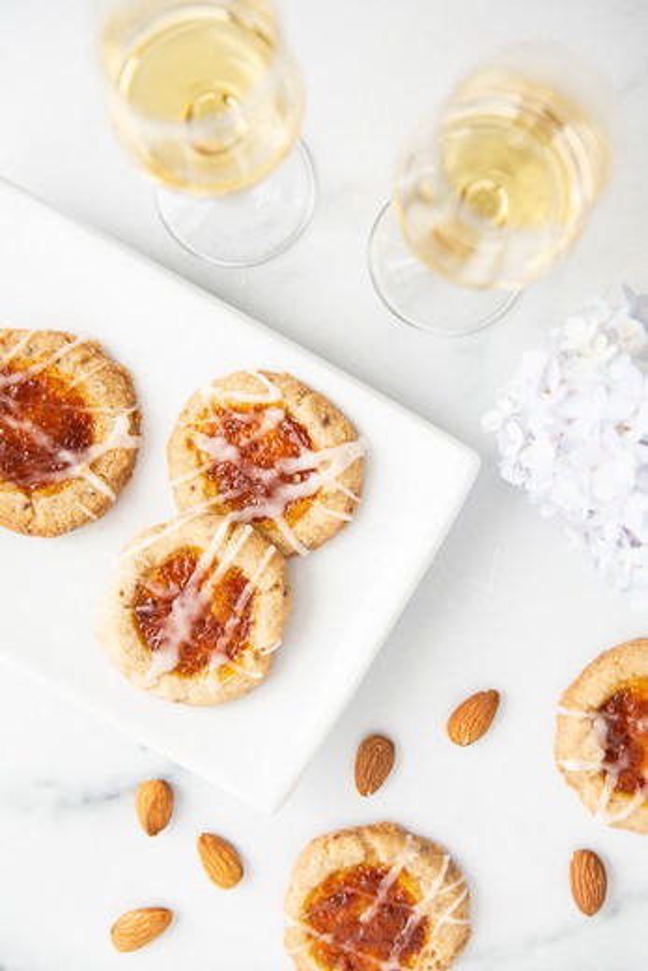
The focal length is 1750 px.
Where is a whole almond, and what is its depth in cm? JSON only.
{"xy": [587, 882], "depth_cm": 59.4}
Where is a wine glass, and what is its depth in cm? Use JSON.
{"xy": [492, 191], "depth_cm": 51.7}
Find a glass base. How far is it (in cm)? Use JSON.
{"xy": [243, 215], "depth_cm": 58.6}
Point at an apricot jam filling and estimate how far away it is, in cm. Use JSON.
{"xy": [193, 613], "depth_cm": 56.8}
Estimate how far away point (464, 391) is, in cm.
58.8
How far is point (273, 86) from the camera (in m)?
0.502
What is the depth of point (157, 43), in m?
0.513
